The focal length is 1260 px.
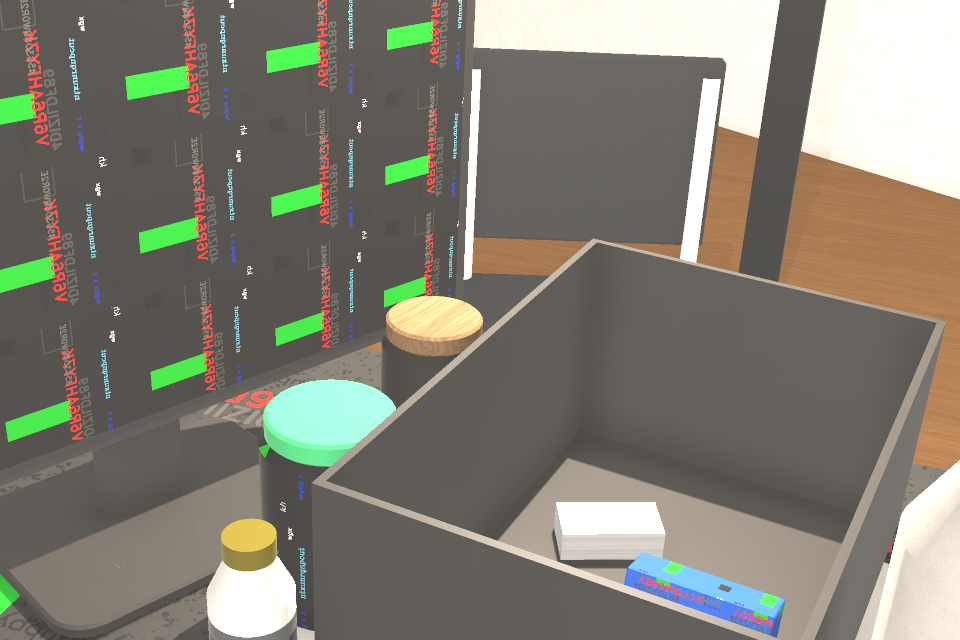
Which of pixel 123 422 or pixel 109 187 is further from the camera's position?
pixel 123 422

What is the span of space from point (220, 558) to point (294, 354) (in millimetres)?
162

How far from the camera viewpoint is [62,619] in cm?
78.8

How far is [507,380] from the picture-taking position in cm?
85.6

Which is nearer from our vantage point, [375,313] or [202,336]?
[202,336]

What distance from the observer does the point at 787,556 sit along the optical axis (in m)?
0.891

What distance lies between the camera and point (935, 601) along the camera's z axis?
508mm

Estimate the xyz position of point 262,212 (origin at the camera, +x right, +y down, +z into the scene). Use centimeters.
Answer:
(-14.8, -7.3, 86.0)

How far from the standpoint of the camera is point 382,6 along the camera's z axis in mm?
868

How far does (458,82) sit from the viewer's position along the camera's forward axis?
94.5 centimetres

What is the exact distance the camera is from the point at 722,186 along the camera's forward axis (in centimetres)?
390.4

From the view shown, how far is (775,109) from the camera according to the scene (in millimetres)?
2823

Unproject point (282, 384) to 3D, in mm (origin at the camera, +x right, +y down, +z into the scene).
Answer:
(-169, 55, 1079)

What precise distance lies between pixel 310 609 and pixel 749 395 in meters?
0.366

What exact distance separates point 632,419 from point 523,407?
0.138 meters

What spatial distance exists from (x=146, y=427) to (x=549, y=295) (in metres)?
0.292

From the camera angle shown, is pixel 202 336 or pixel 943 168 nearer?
pixel 202 336

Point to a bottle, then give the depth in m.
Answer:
(251,587), 0.682 m
